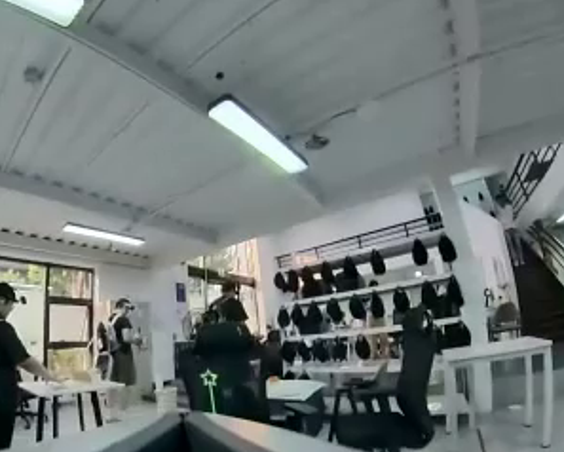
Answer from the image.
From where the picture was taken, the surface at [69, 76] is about 65.8 inches away.
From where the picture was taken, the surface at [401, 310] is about 123.2 inches away.
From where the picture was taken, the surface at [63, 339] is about 145.4 inches away.
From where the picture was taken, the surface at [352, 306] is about 132.8 inches away.
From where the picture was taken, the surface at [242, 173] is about 142.3 inches away.
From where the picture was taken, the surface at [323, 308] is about 139.4 inches away.
